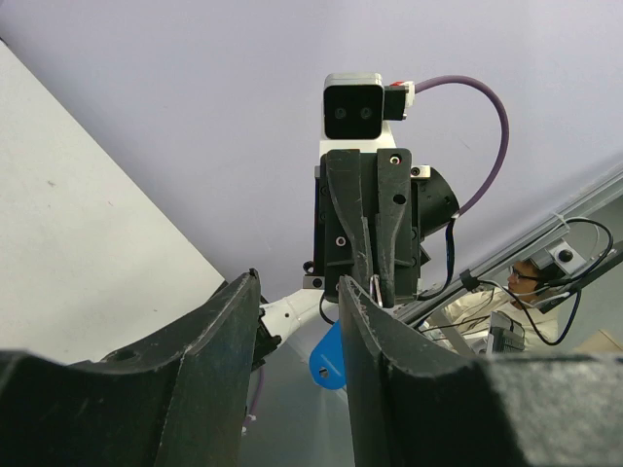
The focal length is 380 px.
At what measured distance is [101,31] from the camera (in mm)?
759

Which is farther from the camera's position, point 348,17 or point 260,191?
point 260,191

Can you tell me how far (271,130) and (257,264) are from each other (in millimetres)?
293

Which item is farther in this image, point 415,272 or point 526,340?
point 526,340

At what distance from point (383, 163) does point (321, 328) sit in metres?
0.688

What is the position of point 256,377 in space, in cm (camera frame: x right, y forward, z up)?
(-9.9, 71.1, -26.1)

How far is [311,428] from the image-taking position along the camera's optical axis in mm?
744

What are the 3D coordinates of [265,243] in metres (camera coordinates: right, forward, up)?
(-0.098, 0.848, -0.013)

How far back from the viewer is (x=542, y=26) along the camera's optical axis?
25.46 inches

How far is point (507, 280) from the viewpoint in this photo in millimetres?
775

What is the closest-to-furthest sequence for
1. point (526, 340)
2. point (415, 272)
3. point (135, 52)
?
point (415, 272), point (135, 52), point (526, 340)

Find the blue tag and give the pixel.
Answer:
(329,358)

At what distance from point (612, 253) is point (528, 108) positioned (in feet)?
0.940

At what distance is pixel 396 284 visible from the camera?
0.236 m

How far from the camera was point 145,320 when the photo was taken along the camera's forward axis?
1.928 feet

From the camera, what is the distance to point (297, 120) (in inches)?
29.73

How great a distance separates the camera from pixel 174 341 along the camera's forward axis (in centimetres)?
8.3

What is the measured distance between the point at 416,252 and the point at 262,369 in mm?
567
